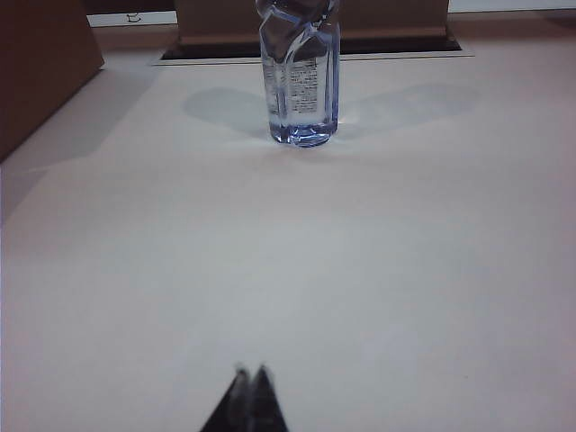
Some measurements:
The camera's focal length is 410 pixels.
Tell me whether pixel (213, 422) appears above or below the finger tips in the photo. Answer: Pixel (213, 422) appears below the finger tips in the photo.
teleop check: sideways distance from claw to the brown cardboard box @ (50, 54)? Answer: Approximately 25 centimetres left.
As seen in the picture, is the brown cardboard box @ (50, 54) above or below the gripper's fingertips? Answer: The brown cardboard box @ (50, 54) appears above the gripper's fingertips in the picture.
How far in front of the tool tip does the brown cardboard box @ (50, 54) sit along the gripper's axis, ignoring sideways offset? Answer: 38 centimetres forward.
